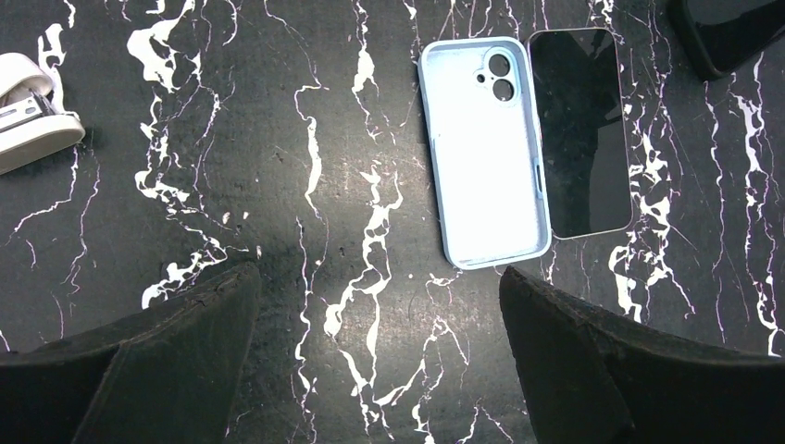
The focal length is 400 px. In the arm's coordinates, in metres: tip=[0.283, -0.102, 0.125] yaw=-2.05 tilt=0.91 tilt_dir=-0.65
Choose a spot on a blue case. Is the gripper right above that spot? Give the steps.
Blue case: pixel (483, 129)
Spot straight below the gripper: (344, 256)
Gap right in the picture ≈ 0.093 m
Gap up in the picture ≈ 0.086 m
Picture right, in the arm's axes = (cos(yaw), sin(yaw)) = (cos(-2.05), sin(-2.05)) = (-0.461, -0.887)
Picture up, in the arm's axes = (-sin(yaw), cos(yaw)) = (0.887, -0.461)
Move = gap right × picture right + gap up × picture up = 0.093 × (-0.461, -0.887) + 0.086 × (0.887, -0.461) = (0.033, -0.122) m
New position = tip + move = (0.283, -0.102) + (0.033, -0.122) = (0.316, -0.224) m
Length of the move = √(0.033² + (-0.122)²) = 0.126 m
Lined up (within 0.02 m)? 0.126 ≥ 0.02, so no
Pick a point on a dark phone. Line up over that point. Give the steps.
Dark phone: pixel (573, 53)
Spot straight below the gripper: (344, 256)
Gap right in the picture ≈ 0.163 m
Gap up in the picture ≈ 0.146 m
Picture right, in the arm's axes = (cos(yaw), sin(yaw)) = (cos(-2.05), sin(-2.05)) = (-0.461, -0.887)
Picture up, in the arm's axes = (-sin(yaw), cos(yaw)) = (0.887, -0.461)
Move = gap right × picture right + gap up × picture up = 0.163 × (-0.461, -0.887) + 0.146 × (0.887, -0.461) = (0.054, -0.212) m
New position = tip + move = (0.283, -0.102) + (0.054, -0.212) = (0.337, -0.314) m
Length of the move = √(0.054² + (-0.212)²) = 0.219 m
Lined up already (within 0.02 m)? 0.219 ≥ 0.02, so no
